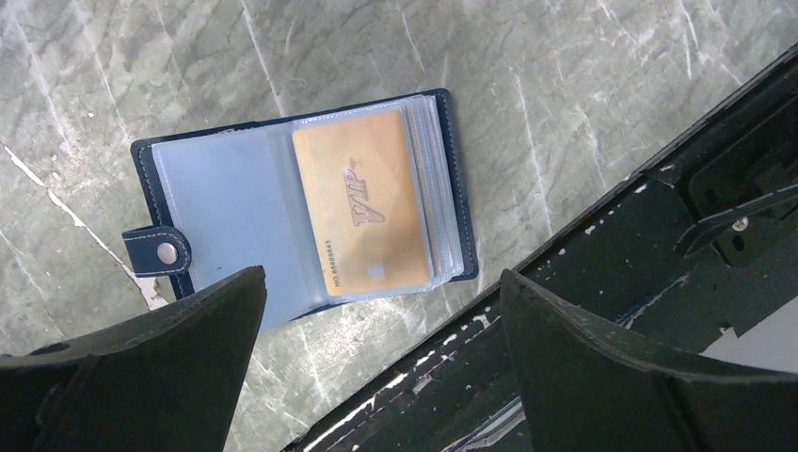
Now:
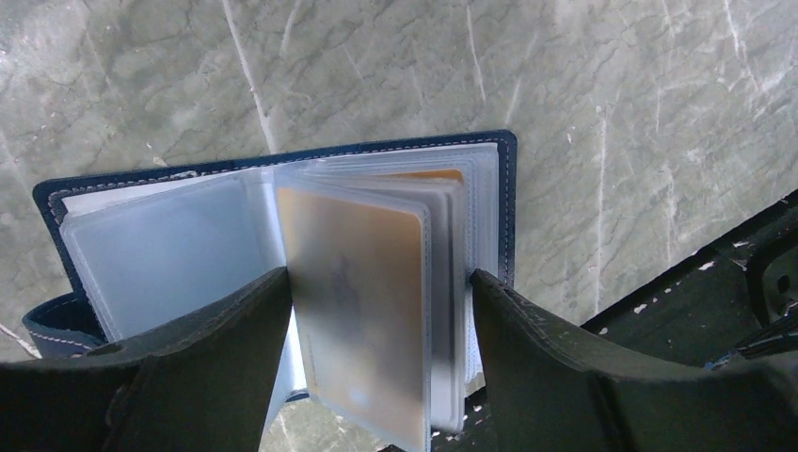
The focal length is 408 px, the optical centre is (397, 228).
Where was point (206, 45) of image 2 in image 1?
[239, 54]
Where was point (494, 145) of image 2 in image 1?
[433, 98]
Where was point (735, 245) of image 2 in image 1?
[661, 169]
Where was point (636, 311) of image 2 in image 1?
[587, 232]
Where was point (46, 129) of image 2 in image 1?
[147, 115]
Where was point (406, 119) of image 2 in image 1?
[371, 88]
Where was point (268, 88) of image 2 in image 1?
[278, 77]
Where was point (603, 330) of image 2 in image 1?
[561, 251]
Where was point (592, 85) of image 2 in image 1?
[501, 52]
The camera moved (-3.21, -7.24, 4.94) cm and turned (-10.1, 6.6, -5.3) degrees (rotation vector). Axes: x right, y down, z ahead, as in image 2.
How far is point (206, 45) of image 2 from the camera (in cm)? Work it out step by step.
Same point in image 1: (239, 54)
Lens distortion: small
Without the rotation = (239, 54) rotated by (10.1, -6.6, 5.3) degrees = (185, -71)
Parallax in y = -71 - 45 = -116 px
Pixels from centre = -71 - 228 = -299 px
Depth = (focal length * move down - pixels from centre * move ahead) / parallax = (408 * (-7.24) - (-299) * 4.94) / (-116) = (-2953.92 - (-1477.06)) / (-116) = -1476.86 / (-116) = 12.7 cm
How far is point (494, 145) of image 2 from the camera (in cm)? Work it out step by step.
Same point in image 1: (433, 98)
Lens distortion: small
Without the rotation = (433, 98) rotated by (10.1, -6.6, 5.3) degrees = (403, 16)
Parallax in y = 16 - 145 = -129 px
Pixels from centre = 16 - 228 = -212 px
Depth = (focal length * move down - pixels from centre * move ahead) / parallax = (408 * (-7.24) - (-212) * 4.94) / (-129) = (-2953.92 - (-1047.28)) / (-129) = -1906.64 / (-129) = 14.8 cm
